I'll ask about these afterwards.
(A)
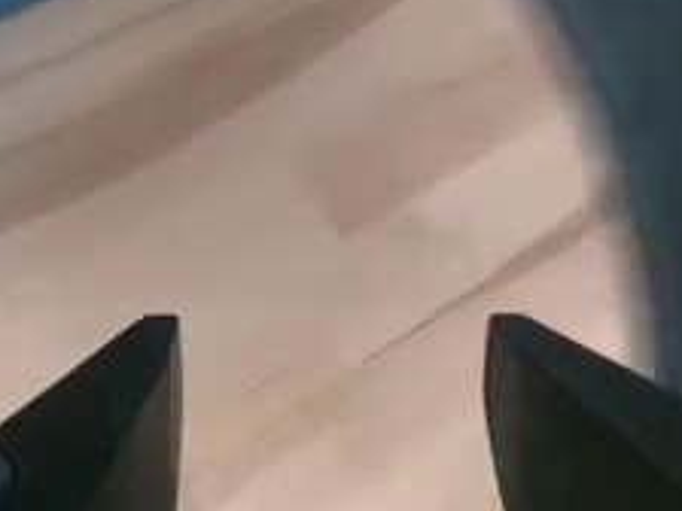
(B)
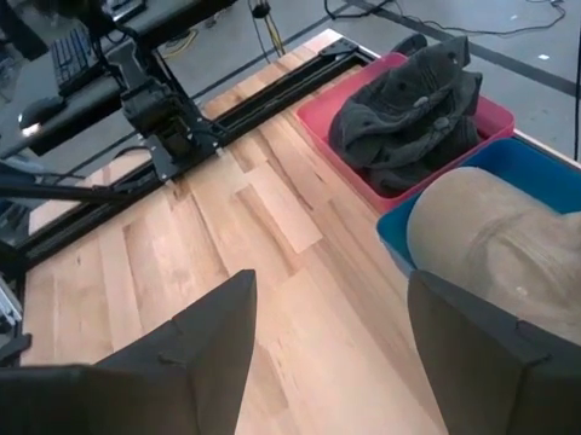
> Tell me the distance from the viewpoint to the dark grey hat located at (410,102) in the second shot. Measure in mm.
478 mm.
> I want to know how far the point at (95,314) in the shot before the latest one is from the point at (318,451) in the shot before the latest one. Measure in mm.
105 mm.
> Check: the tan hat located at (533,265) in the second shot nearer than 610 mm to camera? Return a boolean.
True
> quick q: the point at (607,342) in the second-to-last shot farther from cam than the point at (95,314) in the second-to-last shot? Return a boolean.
True
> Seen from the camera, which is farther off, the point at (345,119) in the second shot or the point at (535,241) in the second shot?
The point at (345,119) in the second shot.
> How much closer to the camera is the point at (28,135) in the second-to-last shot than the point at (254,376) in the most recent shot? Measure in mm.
78 mm.
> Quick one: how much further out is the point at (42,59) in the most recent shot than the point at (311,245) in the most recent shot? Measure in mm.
728 mm.
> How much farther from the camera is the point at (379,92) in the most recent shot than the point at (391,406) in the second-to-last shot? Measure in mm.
94 mm.
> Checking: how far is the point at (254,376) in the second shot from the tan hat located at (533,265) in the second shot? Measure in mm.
300 mm.
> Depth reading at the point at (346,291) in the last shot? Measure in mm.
457 mm.
